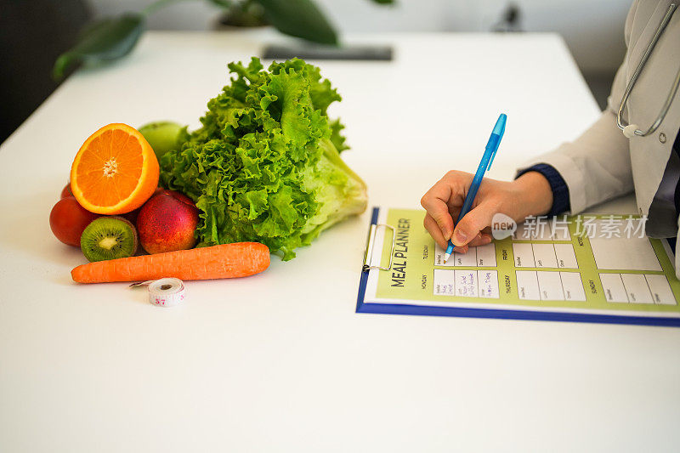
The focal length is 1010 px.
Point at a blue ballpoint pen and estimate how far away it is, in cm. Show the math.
Pixel: (481, 172)
Endpoints: (444, 261), (505, 115)
Size in pixels = √((505 − 444)² + (261 − 115)²) = 158 px
True size ≈ 13.6 cm
Depth = focal length × true size ÷ size in pixels = 1010 × 13.6 ÷ 158 = 86.9 cm
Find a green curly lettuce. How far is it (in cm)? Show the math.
Pixel: (268, 160)
Endpoints: (242, 240), (298, 59)
Size in pixels = √((298 − 242)² + (240 − 59)²) = 189 px
True size ≈ 16.3 cm
Depth = focal length × true size ÷ size in pixels = 1010 × 16.3 ÷ 189 = 87.1 cm
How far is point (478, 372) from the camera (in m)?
0.763
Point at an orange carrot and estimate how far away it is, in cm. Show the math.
Pixel: (181, 264)
Endpoints: (70, 274), (268, 256)
Size in pixels = √((268 − 70)² + (274 − 256)²) = 199 px
True size ≈ 17.0 cm
Depth = focal length × true size ÷ size in pixels = 1010 × 17.0 ÷ 199 = 86.3 cm
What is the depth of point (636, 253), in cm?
87.2
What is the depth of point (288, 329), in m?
0.813
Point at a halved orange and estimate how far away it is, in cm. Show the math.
Pixel: (114, 171)
Endpoints: (87, 210), (139, 133)
Size in pixels = √((139 − 87)² + (210 − 133)²) = 93 px
True size ≈ 8.1 cm
Depth = focal length × true size ÷ size in pixels = 1010 × 8.1 ÷ 93 = 88.0 cm
